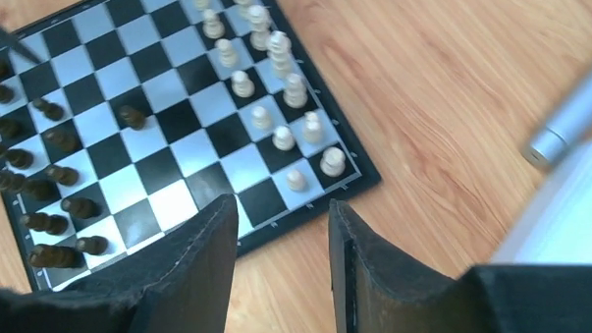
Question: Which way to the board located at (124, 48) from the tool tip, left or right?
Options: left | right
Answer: left

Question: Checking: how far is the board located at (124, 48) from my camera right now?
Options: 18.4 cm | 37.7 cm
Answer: 37.7 cm

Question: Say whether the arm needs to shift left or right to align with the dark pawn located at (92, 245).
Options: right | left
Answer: left

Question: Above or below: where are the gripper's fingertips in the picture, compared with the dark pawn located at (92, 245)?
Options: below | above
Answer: above

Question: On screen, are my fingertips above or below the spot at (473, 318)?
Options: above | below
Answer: above

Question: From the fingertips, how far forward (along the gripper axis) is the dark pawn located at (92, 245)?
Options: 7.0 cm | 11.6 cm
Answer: 7.0 cm

